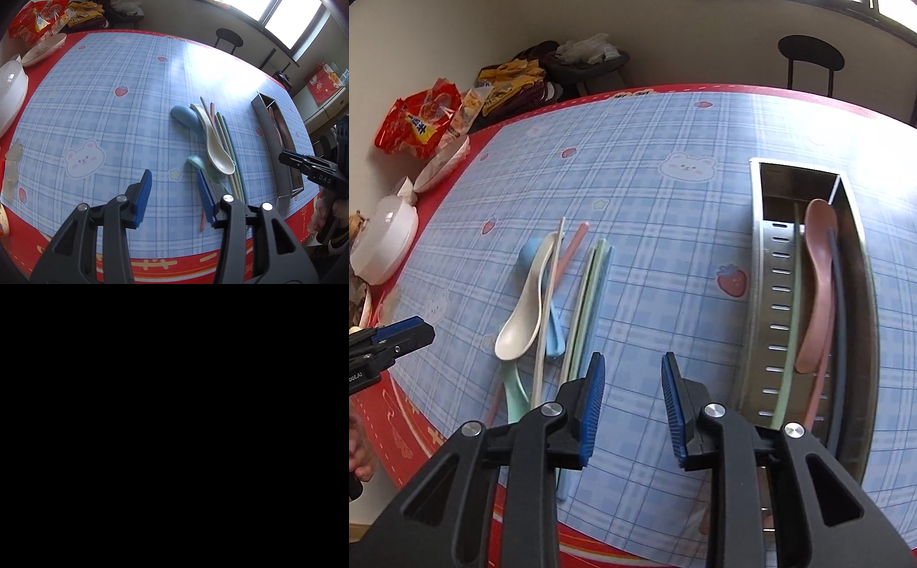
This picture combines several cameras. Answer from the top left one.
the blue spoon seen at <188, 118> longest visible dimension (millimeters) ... 67
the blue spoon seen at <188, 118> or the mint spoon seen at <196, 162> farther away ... blue spoon
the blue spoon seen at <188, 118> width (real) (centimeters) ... 3
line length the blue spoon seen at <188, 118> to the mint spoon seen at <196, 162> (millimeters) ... 76
